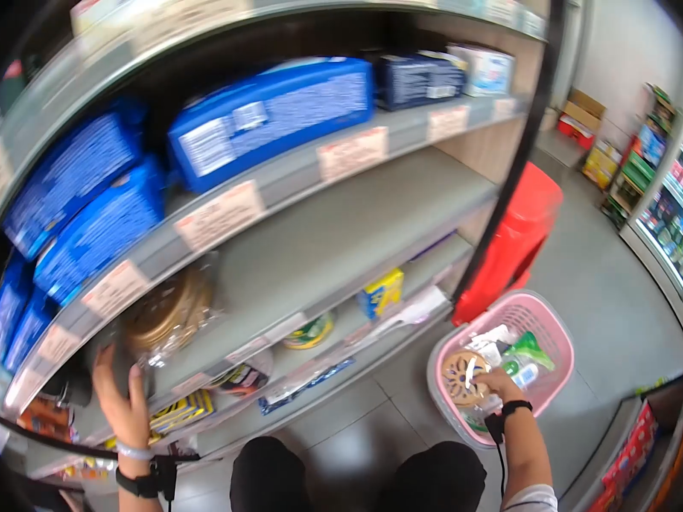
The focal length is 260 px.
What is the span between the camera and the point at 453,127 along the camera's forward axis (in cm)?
22.0

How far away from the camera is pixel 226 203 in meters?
0.152

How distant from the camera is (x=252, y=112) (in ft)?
0.466

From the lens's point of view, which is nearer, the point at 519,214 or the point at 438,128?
the point at 438,128

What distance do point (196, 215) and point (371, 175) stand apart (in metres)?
0.349

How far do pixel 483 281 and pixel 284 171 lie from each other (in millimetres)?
637

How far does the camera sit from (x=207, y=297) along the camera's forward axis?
30.7 cm

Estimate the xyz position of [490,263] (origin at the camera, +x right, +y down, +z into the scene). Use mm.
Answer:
(374, 17, 584)

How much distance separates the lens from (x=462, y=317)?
75.2 centimetres

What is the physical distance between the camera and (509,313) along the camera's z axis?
0.657 metres

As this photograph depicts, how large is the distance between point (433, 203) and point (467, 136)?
0.530 ft

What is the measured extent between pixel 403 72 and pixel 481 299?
2.200 ft

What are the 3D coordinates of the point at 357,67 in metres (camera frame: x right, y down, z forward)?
(0.009, -0.137, 0.154)

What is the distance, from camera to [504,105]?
9.22 inches

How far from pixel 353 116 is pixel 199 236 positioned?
14.3cm

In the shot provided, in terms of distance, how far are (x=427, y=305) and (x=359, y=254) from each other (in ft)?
1.186

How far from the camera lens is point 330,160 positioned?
17.8 cm

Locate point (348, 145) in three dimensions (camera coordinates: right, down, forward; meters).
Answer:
(0.004, -0.078, 0.176)

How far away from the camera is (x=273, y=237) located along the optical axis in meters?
0.367
